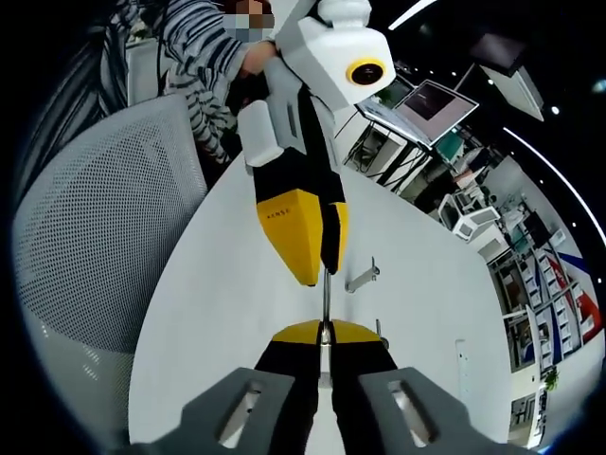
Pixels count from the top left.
<question>In three-dimensional space, how far apart are the surface at (231, 269) and the surface at (280, 220)? Use a full sentence.</question>
<answer>In the real scene, the surface at (231, 269) and the surface at (280, 220) are separated by 16.6 centimetres, point to point.</answer>
<question>How far back from the lens is the surface at (389, 250)? Use a full sentence.</question>
<answer>The distance between the lens and the surface at (389, 250) is 40.1 centimetres.</answer>
<question>How far away does the surface at (280, 220) sit from the point where this was shot? Use a full sentence.</question>
<answer>The estimated depth of the surface at (280, 220) from the camera is 9.7 centimetres.</answer>
<question>How far does the surface at (187, 203) lie from the point of view of this shot? Use a full sentence.</question>
<answer>Along the camera's viewing axis, the surface at (187, 203) is 24.4 centimetres out.</answer>
<question>Where along the depth axis is the surface at (412, 353), counting from the camera? Use a full sentence.</question>
<answer>The range from the camera to the surface at (412, 353) is 27.0 centimetres.</answer>
